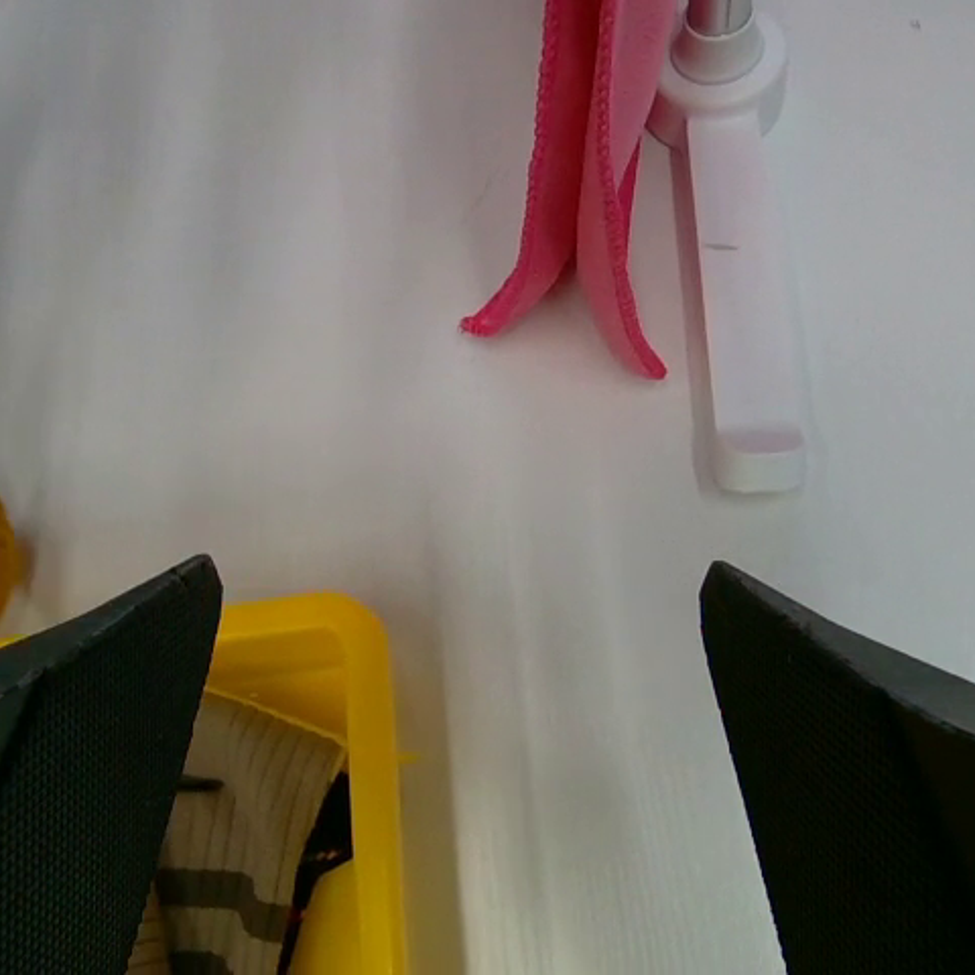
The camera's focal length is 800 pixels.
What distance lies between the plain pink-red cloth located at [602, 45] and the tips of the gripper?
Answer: 12.6 centimetres
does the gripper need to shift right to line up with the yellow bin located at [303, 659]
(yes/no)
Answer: no
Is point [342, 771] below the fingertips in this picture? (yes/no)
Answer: yes
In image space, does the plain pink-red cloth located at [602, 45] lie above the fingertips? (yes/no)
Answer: yes
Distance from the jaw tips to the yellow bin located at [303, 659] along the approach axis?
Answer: 4.6 centimetres
